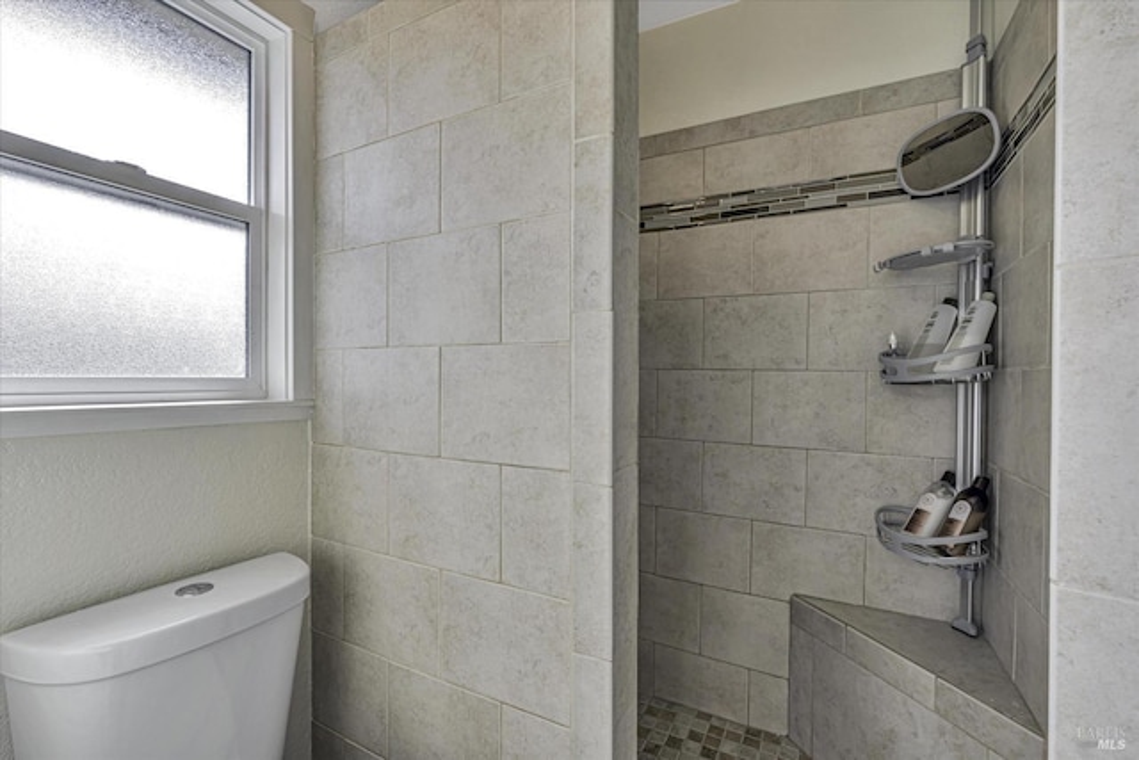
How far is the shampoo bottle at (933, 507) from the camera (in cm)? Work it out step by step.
Endpoints: (952, 471), (917, 536)
True span ≈ 19.9 cm
Span in pixels = √((952 - 917)² + (536 - 471)²) = 74 px
Focal length ≈ 540 px
Distance from the camera = focal length · true span / span in pixels = 540 · 19.9 / 74 = 145.2 cm
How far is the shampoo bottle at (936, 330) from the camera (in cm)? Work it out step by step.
Endpoints: (954, 299), (913, 373)
True span ≈ 23.2 cm
Span in pixels = √((954 - 913)² + (373 - 299)²) = 85 px
Distance from the camera = focal length · true span / span in pixels = 540 · 23.2 / 85 = 147.4 cm
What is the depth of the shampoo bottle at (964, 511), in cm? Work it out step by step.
Endpoints: (986, 476), (948, 556)
True span ≈ 23.0 cm
Span in pixels = √((986 - 948)² + (556 - 476)²) = 89 px
Distance from the camera = focal length · true span / span in pixels = 540 · 23.0 / 89 = 139.6 cm
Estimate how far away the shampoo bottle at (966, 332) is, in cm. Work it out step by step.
Endpoints: (991, 292), (950, 372)
True span ≈ 22.7 cm
Span in pixels = √((991 - 950)² + (372 - 292)²) = 90 px
Distance from the camera = focal length · true span / span in pixels = 540 · 22.7 / 90 = 136.2 cm
